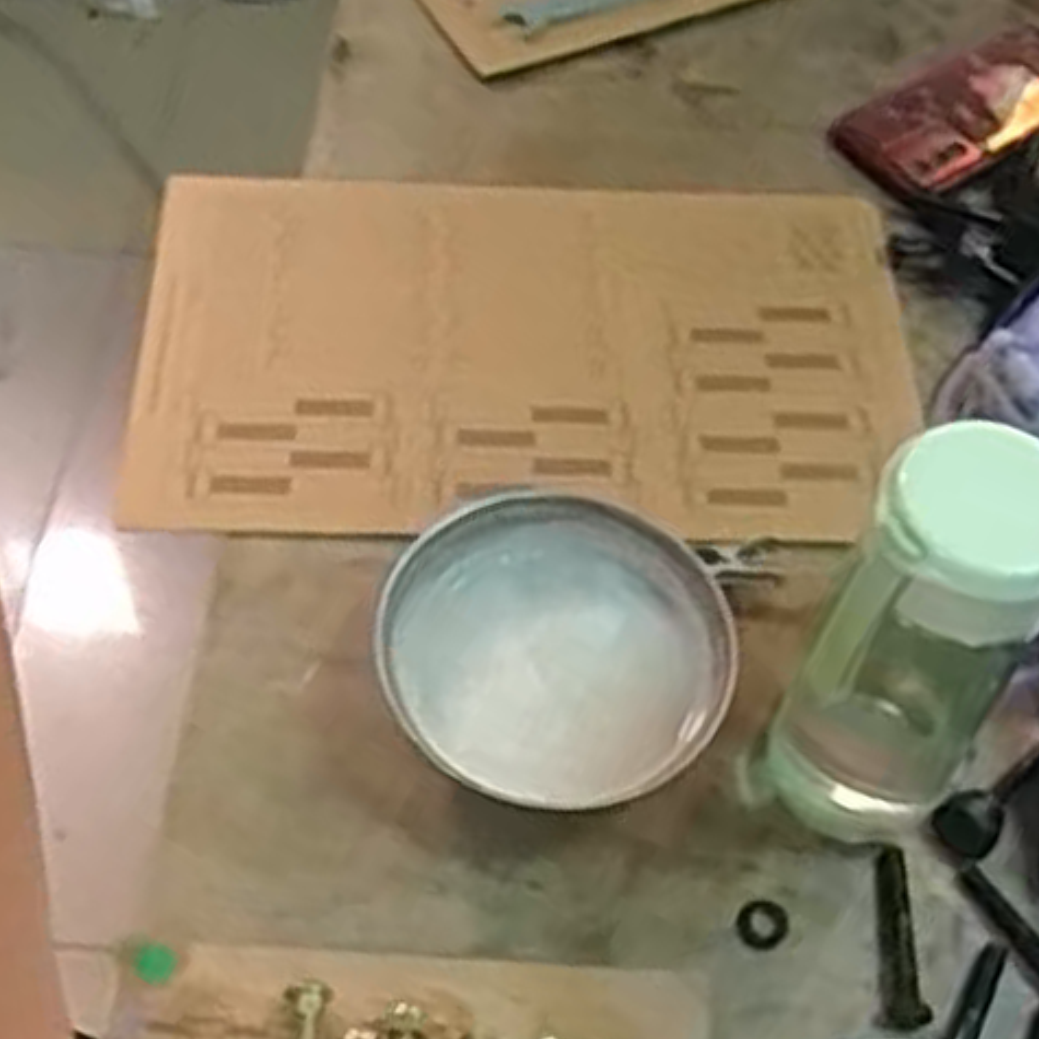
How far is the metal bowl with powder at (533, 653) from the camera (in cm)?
65.5
